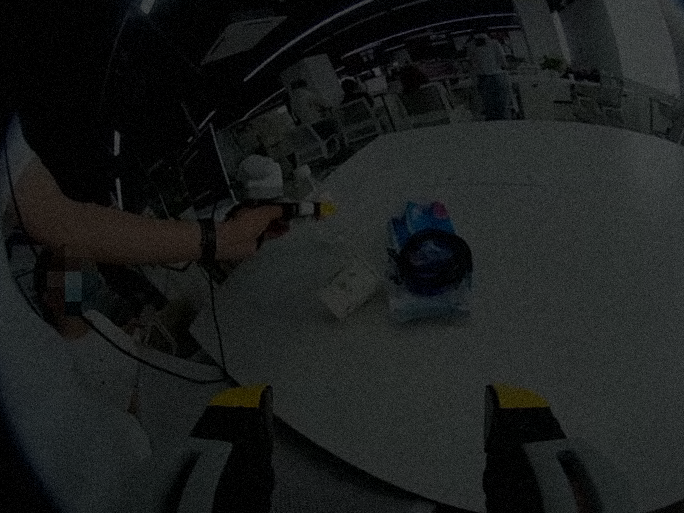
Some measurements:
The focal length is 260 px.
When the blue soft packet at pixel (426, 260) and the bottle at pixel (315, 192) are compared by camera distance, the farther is the bottle.
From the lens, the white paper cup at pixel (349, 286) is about 34.2 centimeters away.
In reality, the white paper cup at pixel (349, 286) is 5.9 centimeters wide.
